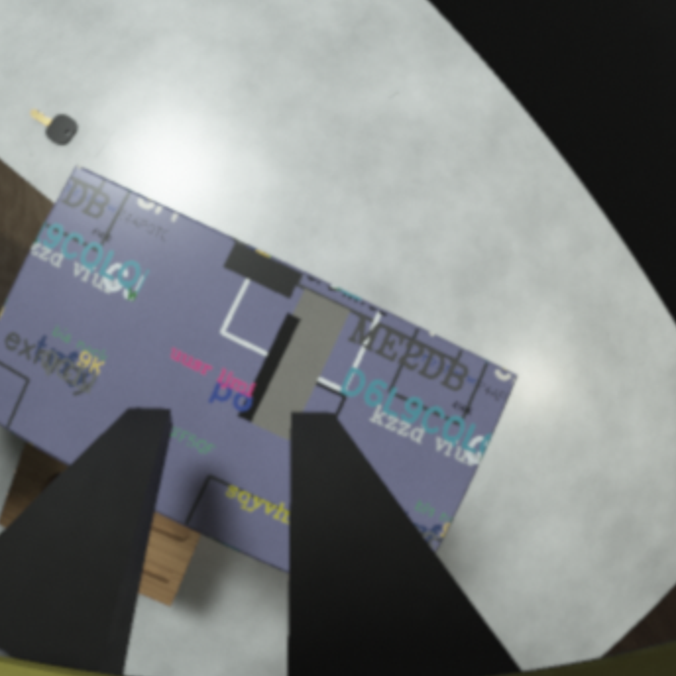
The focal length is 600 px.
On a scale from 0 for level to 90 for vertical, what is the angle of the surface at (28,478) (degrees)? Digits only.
0

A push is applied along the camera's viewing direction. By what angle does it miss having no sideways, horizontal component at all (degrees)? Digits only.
8

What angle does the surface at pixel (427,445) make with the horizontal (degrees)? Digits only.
0

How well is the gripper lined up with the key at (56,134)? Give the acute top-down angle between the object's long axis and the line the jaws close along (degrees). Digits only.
31

